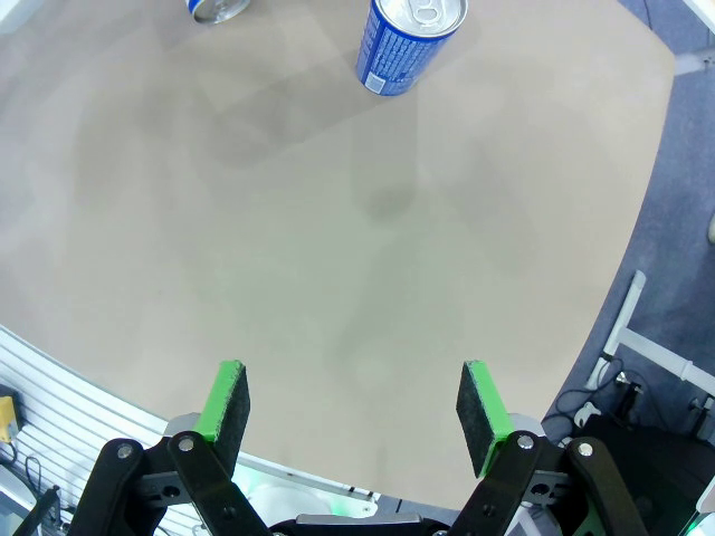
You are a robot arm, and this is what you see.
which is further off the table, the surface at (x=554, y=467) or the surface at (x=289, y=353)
the surface at (x=554, y=467)

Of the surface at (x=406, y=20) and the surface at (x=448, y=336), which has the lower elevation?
the surface at (x=448, y=336)

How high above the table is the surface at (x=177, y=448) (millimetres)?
258 millimeters

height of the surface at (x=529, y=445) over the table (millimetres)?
258 millimeters

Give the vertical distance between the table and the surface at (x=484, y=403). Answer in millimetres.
238 millimeters

